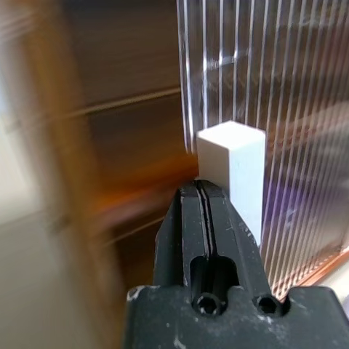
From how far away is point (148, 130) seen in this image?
0.11 metres

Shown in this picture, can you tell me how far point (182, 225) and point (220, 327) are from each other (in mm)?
29

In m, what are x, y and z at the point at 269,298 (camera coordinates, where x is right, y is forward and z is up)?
(0.020, 0.060, -0.027)

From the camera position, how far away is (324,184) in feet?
0.66

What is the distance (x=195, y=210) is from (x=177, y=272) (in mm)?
21

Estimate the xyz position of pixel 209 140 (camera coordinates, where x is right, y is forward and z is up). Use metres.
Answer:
(0.012, 0.098, 0.012)

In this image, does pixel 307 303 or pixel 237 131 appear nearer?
pixel 307 303

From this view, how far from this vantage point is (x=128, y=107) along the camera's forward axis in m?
0.10

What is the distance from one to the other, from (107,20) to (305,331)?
0.315 feet

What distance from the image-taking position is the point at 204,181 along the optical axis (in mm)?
105

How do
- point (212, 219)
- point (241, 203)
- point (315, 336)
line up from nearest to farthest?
point (315, 336)
point (212, 219)
point (241, 203)

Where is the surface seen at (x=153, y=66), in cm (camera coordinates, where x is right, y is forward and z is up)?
(-0.7, 10.0, 3.8)

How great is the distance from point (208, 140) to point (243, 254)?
4.3 centimetres

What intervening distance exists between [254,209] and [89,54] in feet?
0.26

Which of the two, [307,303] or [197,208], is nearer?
[307,303]

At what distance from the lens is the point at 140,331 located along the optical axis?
2.08 inches

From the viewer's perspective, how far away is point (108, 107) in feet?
0.32

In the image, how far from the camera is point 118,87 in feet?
0.32

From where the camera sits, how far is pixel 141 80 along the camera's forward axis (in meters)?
0.10

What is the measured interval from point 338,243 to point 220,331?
242mm

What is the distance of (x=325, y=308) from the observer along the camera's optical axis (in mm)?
57

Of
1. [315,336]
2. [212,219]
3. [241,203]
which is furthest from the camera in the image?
[241,203]

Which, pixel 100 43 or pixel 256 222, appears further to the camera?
pixel 256 222
